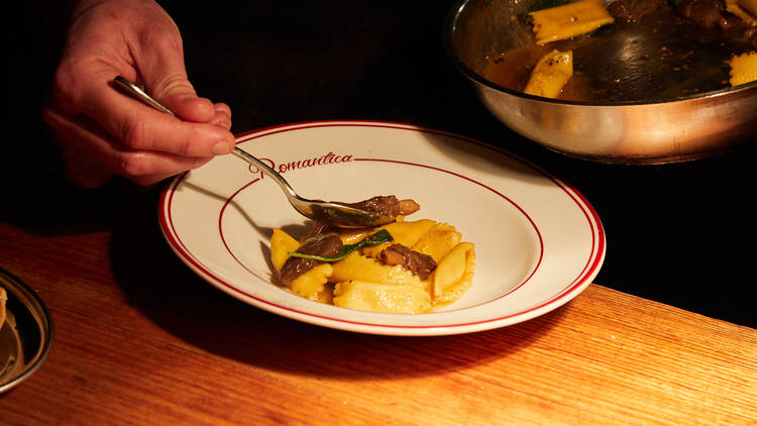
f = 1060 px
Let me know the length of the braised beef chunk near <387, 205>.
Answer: I'd guess 5.0cm.
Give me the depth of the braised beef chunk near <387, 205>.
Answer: Approximately 65.7cm.
